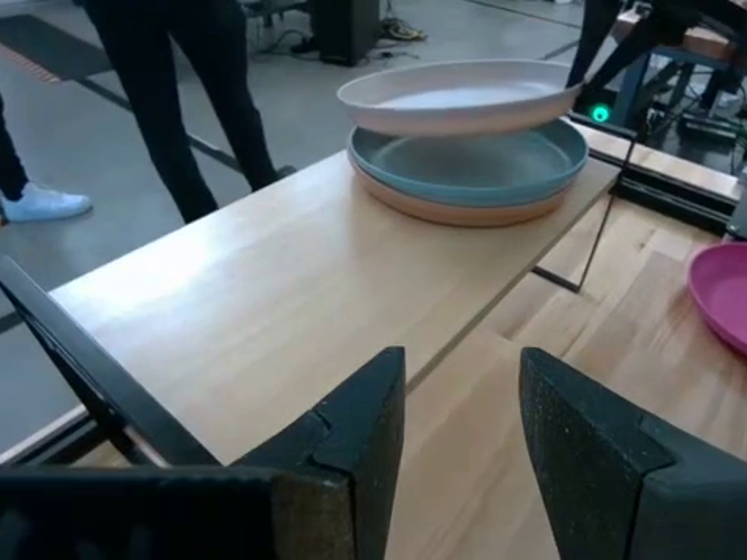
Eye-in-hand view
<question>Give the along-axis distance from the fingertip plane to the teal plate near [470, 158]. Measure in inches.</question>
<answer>12.6</answer>
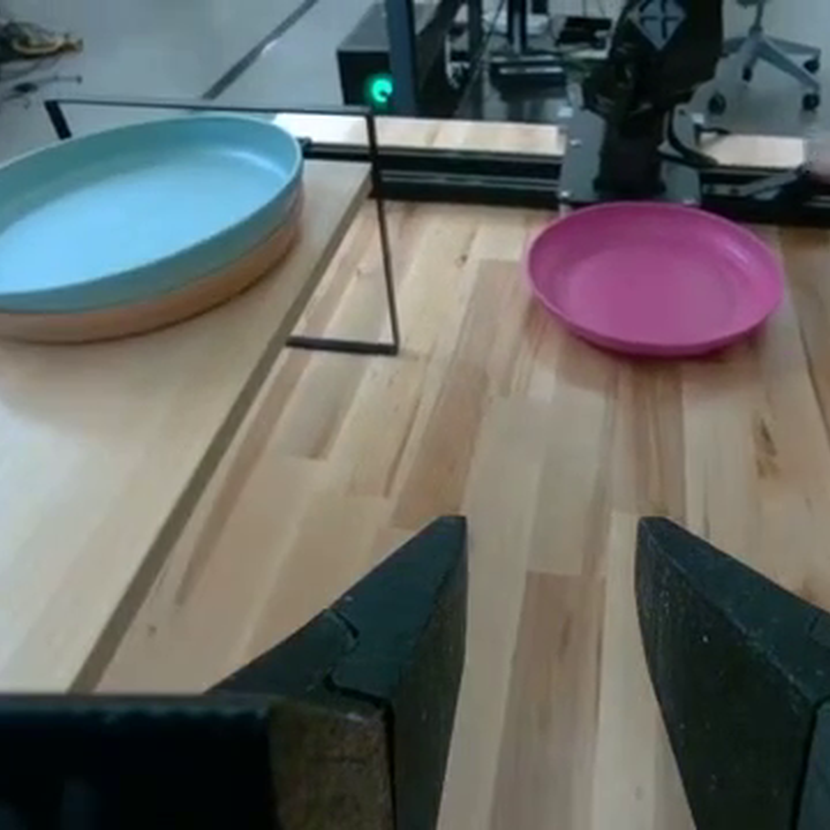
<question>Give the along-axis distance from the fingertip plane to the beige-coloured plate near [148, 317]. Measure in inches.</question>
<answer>8.7</answer>
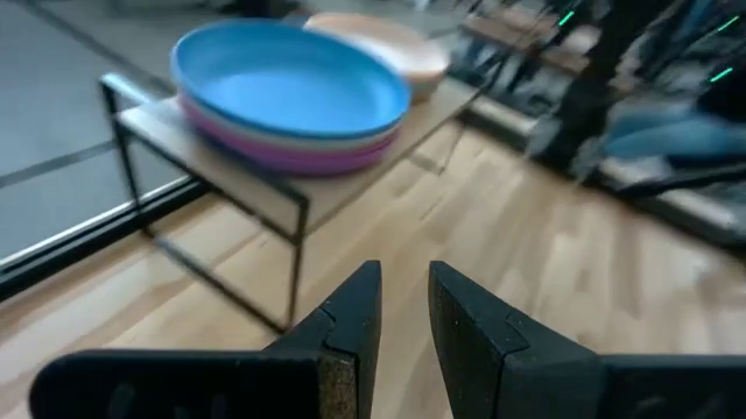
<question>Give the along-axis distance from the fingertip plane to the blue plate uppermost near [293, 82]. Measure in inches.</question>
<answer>11.3</answer>
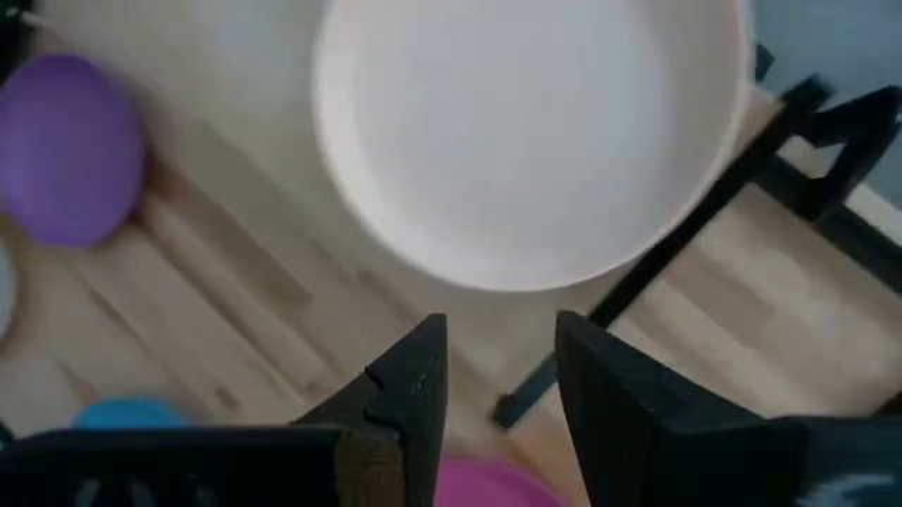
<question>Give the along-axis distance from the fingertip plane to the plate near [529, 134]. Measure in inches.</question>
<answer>5.3</answer>
